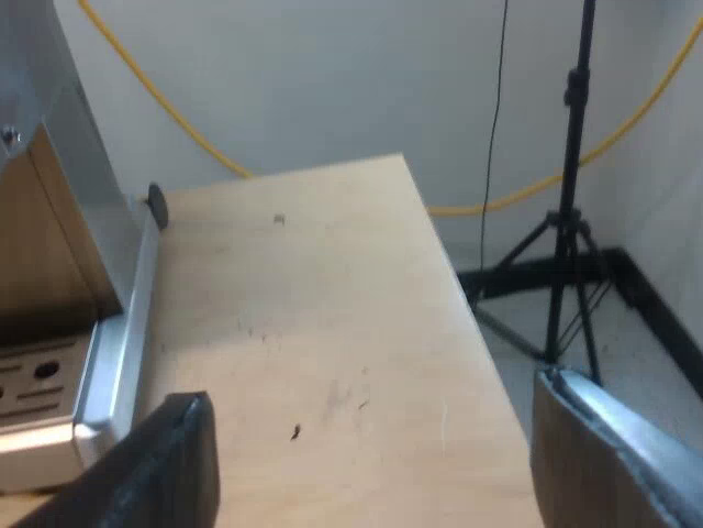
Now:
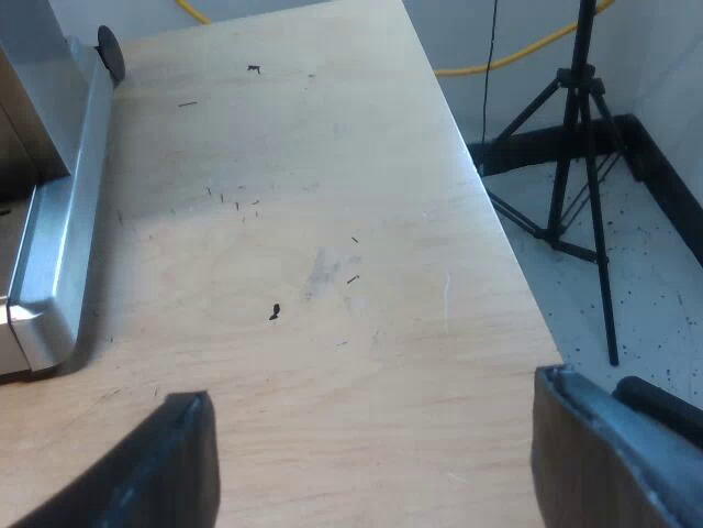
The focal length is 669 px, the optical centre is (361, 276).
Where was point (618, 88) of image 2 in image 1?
[606, 224]
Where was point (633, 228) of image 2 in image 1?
[627, 353]
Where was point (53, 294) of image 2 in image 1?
[110, 414]
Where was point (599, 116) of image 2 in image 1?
[587, 251]
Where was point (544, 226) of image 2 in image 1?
[542, 347]
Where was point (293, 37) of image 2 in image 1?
[313, 192]
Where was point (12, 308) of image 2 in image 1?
[77, 427]
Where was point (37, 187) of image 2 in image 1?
[98, 323]
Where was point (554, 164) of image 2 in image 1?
[548, 291]
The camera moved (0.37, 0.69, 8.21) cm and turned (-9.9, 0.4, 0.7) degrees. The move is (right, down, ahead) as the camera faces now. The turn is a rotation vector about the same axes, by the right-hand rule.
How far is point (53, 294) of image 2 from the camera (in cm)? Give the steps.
Same point in image 1: (110, 414)
Lens distortion: small
Without the rotation = (110, 414) rotated by (9.9, -0.4, -0.7) degrees = (111, 300)
Shift in x = 111 - 53 = 58 px
Pixels from centre = 111 - 361 = -250 px
Depth = (focal length × move right - pixels from centre × move ahead) / shift = (669 × 0.37 - (-250) × 8.21) / 58 = (247.53 - (-2052.5)) / 58 = 2300.03 / 58 = 39.7 cm
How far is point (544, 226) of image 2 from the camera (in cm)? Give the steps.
Same point in image 1: (542, 347)
Lens distortion: small
Without the rotation = (542, 347) rotated by (9.9, -0.4, -0.7) degrees = (537, 229)
Shift in x = 537 - 544 = -7 px, too small to triangulate
Estimated depth ≈ 149.0 cm
